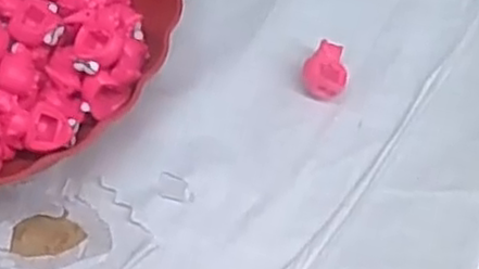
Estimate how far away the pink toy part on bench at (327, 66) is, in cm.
43.2
